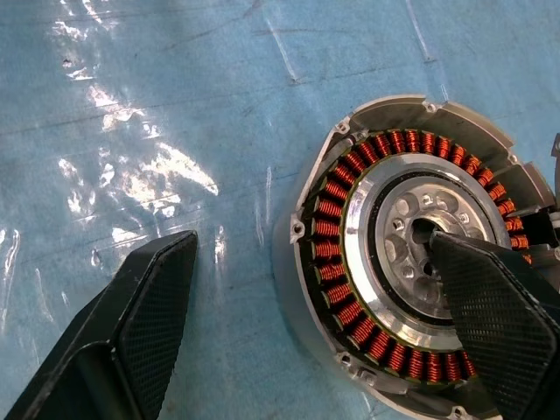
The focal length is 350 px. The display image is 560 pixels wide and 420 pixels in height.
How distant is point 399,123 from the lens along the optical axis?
118mm

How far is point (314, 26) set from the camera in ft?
0.481

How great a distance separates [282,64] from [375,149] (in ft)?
0.189

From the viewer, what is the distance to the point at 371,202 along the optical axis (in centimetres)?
10.0

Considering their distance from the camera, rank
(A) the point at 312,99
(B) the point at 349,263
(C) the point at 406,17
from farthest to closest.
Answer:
(C) the point at 406,17
(A) the point at 312,99
(B) the point at 349,263

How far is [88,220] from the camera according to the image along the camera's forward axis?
102 millimetres

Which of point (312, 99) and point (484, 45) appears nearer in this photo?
point (312, 99)

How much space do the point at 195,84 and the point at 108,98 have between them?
3.0 centimetres

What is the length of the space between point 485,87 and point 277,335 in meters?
0.158

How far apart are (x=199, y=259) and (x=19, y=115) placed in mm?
70

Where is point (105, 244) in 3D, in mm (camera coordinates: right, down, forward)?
(-50, 10, 102)

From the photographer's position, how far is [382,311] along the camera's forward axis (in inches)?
3.63

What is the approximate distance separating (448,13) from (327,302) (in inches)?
6.69

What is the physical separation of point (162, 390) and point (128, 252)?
0.044 metres

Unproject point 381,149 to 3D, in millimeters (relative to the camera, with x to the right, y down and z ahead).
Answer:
(32, -19, 106)

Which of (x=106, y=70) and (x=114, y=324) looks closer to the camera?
(x=114, y=324)

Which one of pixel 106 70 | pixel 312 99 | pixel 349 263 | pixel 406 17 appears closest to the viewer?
pixel 349 263

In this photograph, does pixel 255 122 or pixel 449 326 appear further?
pixel 255 122

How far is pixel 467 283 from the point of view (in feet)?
0.283

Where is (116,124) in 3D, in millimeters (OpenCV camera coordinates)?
(-52, -28, 112)

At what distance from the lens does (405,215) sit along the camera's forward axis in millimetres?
103

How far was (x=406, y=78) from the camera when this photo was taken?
15.6 centimetres

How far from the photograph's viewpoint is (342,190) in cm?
10.1
